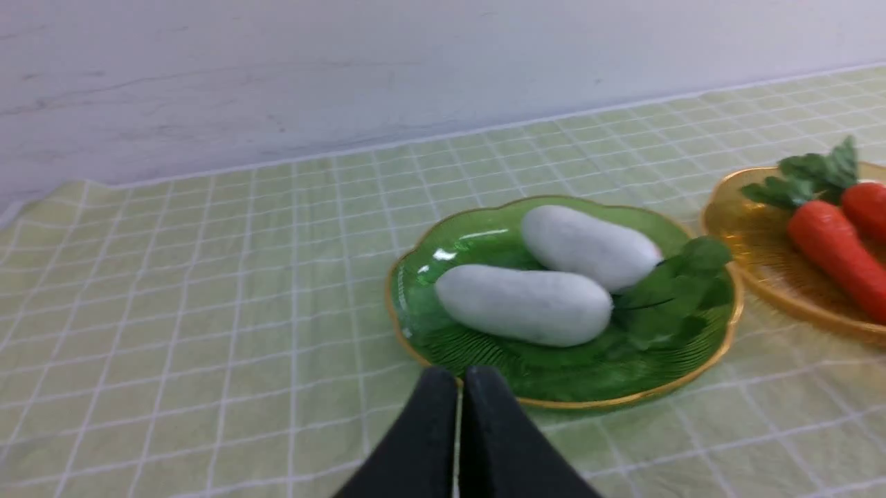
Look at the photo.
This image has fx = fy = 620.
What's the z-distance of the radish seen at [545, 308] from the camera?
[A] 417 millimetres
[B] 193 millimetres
[A] 417 millimetres
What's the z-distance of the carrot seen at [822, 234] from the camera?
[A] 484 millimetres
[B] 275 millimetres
[A] 484 millimetres
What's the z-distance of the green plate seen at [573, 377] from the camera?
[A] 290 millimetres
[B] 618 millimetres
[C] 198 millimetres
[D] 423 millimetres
[D] 423 millimetres
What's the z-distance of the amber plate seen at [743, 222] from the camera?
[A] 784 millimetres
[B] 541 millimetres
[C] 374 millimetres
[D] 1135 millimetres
[B] 541 millimetres
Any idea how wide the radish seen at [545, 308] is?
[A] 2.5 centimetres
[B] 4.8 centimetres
[B] 4.8 centimetres
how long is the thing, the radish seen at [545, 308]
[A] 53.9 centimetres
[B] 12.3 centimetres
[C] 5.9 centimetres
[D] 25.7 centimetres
[B] 12.3 centimetres
